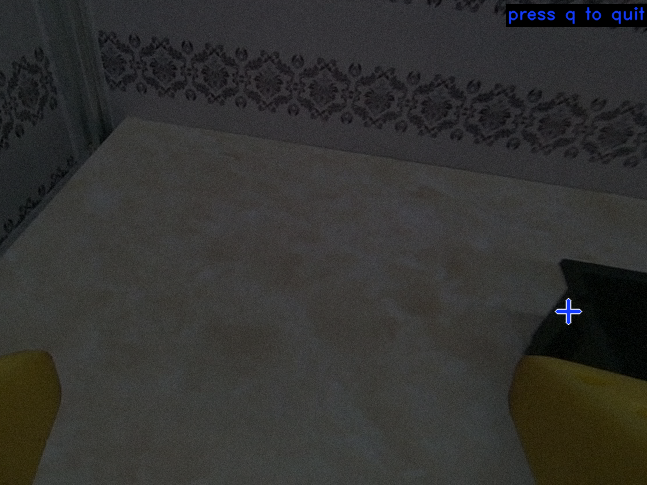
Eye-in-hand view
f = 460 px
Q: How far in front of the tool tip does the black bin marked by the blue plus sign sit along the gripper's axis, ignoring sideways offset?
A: about 16.4 centimeters
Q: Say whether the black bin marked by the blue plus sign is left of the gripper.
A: no
